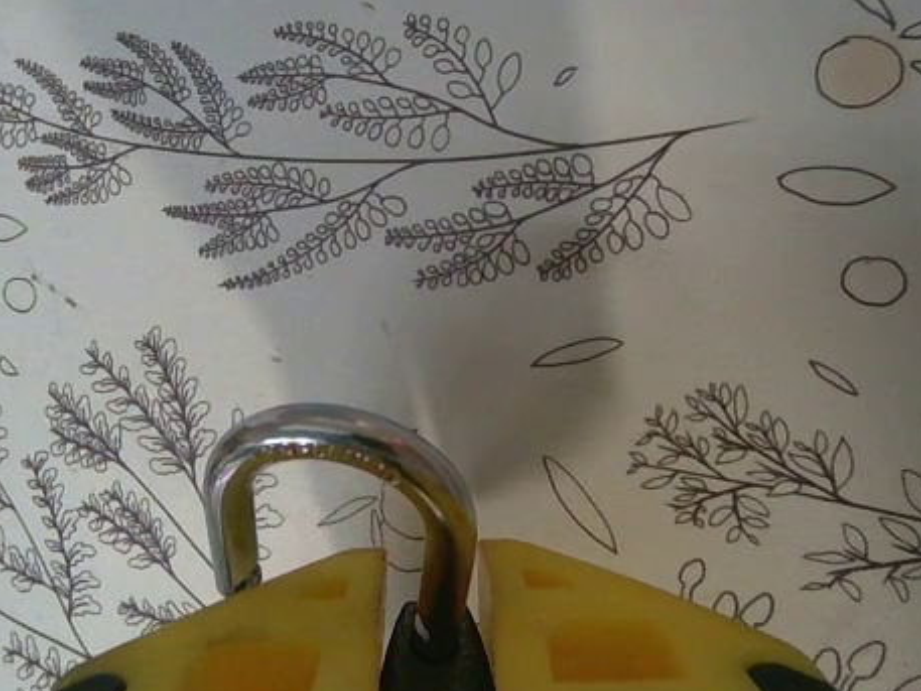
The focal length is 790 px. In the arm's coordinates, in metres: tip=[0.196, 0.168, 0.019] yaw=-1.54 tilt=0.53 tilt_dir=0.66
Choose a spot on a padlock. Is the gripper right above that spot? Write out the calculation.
Padlock: at (438, 687)
Spot straight below the gripper: (433, 583)
Offset right in the picture ≈ 0.005 m
Offset up in the picture ≈ -0.004 m
Picture right, in the arm's axes = (cos(yaw), sin(yaw)) = (cos(-1.54), sin(-1.54)) = (0.031, -1.000)
Picture up, in the arm's axes = (-sin(yaw), cos(yaw)) = (1.000, 0.031)
Move = offset right × picture right + offset up × picture up = 0.005 × (0.031, -1.000) + (-0.004) × (1.000, 0.031) = (-0.004, -0.005) m
Goal = tip + move = (0.196, 0.168) + (-0.004, -0.005) = (0.192, 0.163) m
Length of the move = √((-0.004)² + (-0.005)²) = 0.006 m
Lined up (within 0.02 m)? 0.006 < 0.02, so yes
